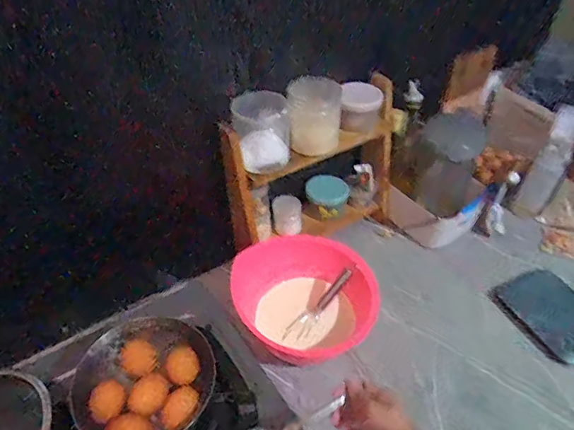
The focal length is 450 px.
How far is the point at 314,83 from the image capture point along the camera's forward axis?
72.6 cm

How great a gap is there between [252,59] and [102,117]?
0.824 ft

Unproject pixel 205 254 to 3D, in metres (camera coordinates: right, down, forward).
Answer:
(-0.147, 0.072, 0.817)

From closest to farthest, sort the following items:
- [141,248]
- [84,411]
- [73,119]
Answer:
[84,411]
[73,119]
[141,248]

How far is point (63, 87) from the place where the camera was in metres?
0.67

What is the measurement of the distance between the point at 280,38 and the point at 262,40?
0.03 metres

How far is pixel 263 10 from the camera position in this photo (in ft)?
2.09

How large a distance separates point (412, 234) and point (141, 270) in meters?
0.55

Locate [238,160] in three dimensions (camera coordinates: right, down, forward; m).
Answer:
(-0.080, -0.091, 0.748)

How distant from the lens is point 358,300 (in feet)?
2.52

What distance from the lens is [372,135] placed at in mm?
841

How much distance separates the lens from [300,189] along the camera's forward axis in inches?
35.22

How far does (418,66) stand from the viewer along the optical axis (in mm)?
770

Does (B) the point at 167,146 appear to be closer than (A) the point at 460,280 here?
Yes

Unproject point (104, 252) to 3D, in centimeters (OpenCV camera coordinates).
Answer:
(-30.9, 6.3, 76.4)

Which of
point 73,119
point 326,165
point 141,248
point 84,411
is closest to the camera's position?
point 84,411

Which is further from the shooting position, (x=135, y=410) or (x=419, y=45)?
(x=419, y=45)

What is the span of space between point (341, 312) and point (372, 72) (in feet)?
1.49

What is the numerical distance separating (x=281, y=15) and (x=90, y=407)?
55.8 centimetres

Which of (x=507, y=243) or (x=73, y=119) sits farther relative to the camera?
(x=507, y=243)

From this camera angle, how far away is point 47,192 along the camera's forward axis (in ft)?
2.30

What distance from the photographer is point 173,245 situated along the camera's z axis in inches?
31.54

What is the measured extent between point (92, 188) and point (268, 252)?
0.32 m
